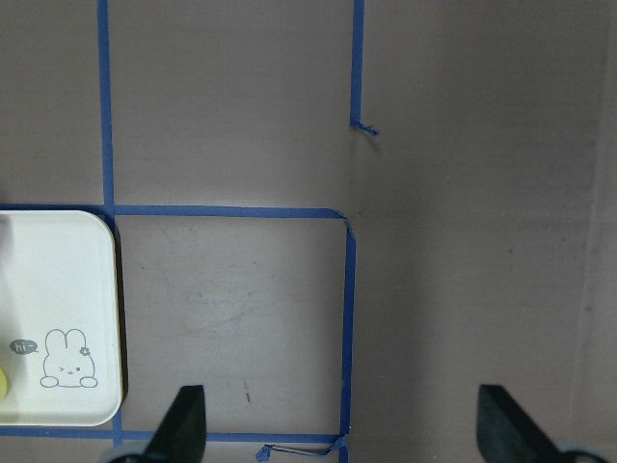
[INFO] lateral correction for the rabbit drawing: 26.9 cm left
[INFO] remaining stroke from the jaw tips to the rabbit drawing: 28.8 cm
